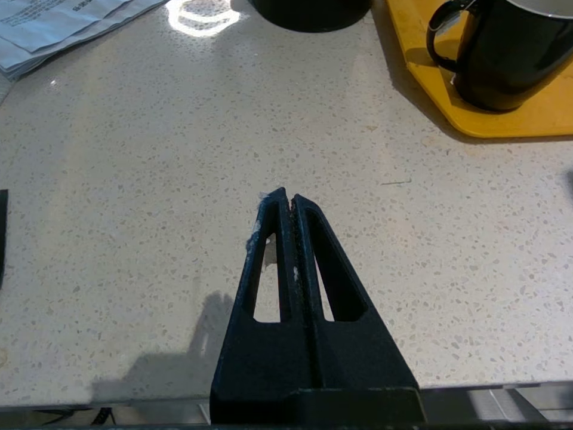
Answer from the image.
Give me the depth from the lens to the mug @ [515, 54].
Somewhere near 29.8cm.
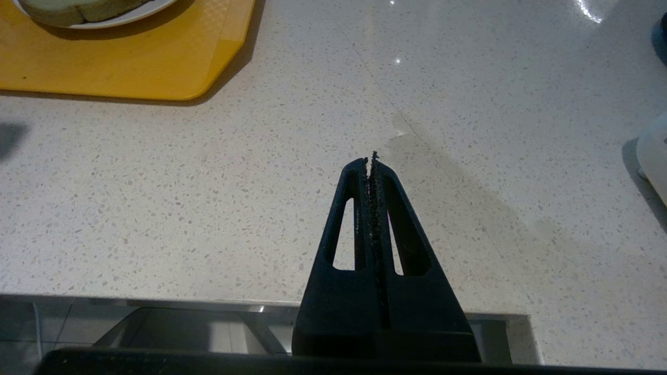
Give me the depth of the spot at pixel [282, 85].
Somewhere near 33.4cm.
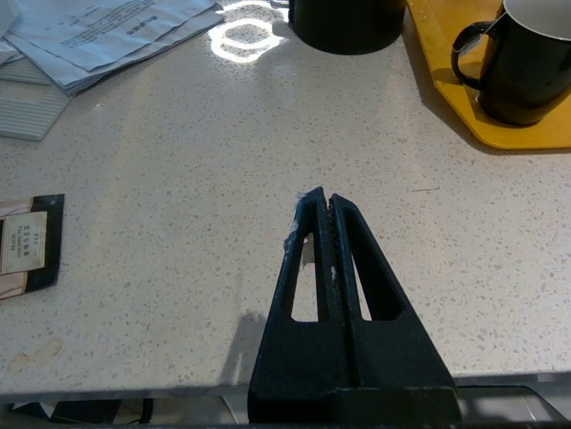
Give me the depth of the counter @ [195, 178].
Somewhere near 34.0cm.
